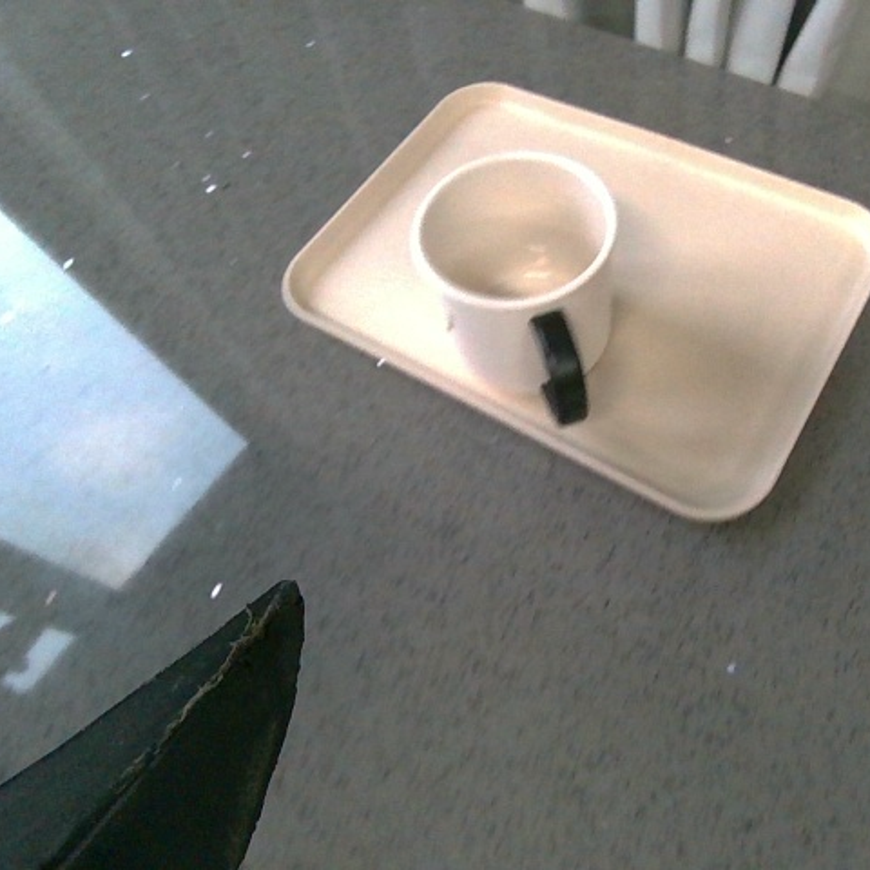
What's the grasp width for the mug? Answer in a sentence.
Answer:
My estimate is 78 mm.
